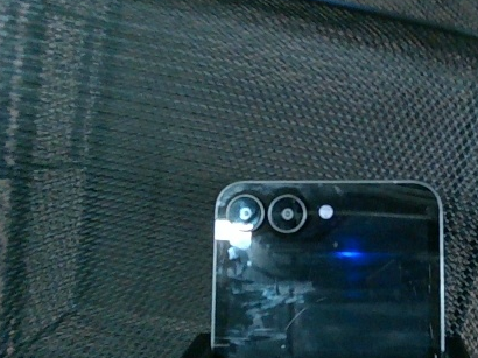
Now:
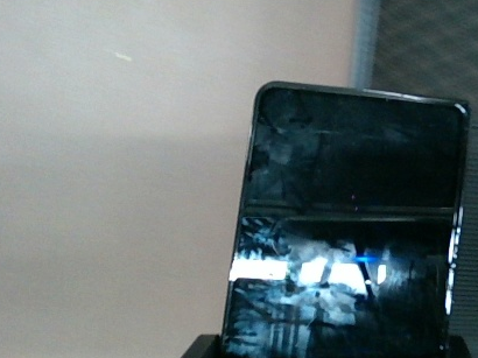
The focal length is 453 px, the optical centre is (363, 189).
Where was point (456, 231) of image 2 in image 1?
moved
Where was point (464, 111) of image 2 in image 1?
moved
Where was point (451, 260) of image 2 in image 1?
moved
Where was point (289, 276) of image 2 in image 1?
moved
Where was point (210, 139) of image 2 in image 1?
out of view
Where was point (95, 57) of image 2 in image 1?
out of view
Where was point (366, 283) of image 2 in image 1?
moved
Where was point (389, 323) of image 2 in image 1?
moved
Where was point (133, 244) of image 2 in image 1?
out of view
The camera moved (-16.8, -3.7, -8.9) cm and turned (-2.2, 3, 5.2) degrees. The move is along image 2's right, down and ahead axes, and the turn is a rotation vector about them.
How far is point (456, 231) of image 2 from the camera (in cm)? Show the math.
Same point in image 1: it moved, so can't triangulate
Depth by eye ≈ 15.8 cm
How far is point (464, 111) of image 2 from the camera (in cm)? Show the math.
Same point in image 1: it moved, so can't triangulate
Depth by eye ≈ 16.0 cm
